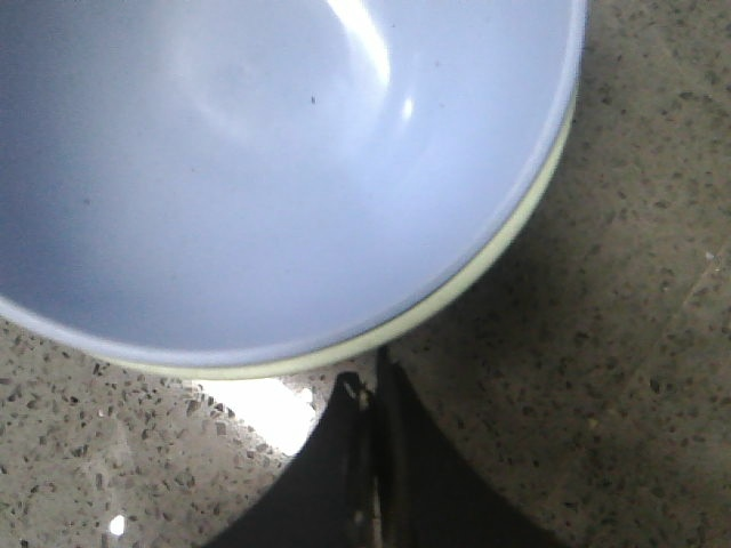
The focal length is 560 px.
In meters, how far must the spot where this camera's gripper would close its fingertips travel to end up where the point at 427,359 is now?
0.035

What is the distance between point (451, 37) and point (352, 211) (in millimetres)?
45

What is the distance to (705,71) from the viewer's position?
159mm

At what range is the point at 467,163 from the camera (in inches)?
4.37

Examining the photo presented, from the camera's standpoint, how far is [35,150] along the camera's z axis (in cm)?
11.8

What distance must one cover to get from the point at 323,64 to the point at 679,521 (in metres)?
0.145

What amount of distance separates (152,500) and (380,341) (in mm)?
90

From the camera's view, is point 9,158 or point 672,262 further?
point 672,262

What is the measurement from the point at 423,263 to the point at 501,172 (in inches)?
0.86

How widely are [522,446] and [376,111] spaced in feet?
0.305

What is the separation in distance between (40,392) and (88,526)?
0.038 metres

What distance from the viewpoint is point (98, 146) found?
128 millimetres

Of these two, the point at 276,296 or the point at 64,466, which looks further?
the point at 64,466

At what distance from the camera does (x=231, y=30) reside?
15.0cm

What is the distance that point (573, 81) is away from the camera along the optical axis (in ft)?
0.313

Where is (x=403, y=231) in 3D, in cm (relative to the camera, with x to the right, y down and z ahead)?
(0.7, -0.6, 11.3)

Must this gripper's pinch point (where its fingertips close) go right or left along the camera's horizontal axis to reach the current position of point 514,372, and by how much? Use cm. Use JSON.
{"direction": "right", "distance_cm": 3.7}

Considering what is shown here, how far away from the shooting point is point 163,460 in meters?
0.147

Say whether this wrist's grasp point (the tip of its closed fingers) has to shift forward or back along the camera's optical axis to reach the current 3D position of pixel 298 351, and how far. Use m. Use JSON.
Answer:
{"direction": "back", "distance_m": 0.021}

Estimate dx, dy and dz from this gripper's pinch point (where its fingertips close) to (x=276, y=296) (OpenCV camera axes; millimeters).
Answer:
(-19, -25, -8)

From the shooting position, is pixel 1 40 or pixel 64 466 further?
pixel 64 466

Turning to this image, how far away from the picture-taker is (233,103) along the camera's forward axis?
14.7 centimetres

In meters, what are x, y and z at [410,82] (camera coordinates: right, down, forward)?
(0.010, -0.044, 0.137)

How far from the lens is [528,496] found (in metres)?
0.140

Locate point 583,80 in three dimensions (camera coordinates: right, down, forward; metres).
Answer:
(0.061, -0.052, 0.161)
